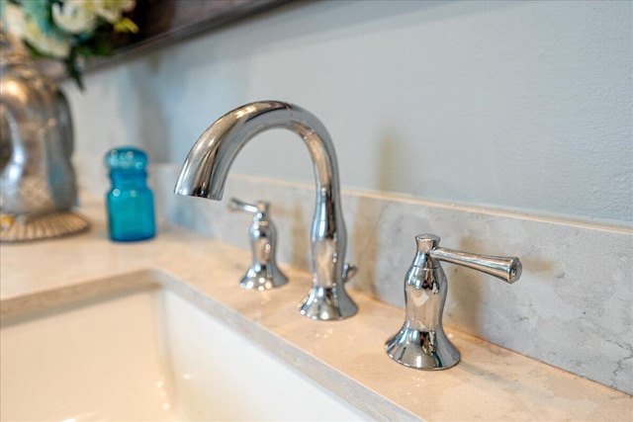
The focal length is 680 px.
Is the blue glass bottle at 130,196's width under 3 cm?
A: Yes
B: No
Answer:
B
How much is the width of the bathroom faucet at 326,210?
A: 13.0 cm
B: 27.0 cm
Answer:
A
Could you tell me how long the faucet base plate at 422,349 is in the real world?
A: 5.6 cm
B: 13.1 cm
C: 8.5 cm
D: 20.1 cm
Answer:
A
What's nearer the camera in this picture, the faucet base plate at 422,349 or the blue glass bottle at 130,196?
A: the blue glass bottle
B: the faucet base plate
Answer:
B
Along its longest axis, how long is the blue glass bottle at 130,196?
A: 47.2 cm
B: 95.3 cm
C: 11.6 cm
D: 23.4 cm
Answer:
C
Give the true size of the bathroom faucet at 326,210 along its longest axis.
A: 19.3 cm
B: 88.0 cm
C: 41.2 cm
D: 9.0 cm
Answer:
A
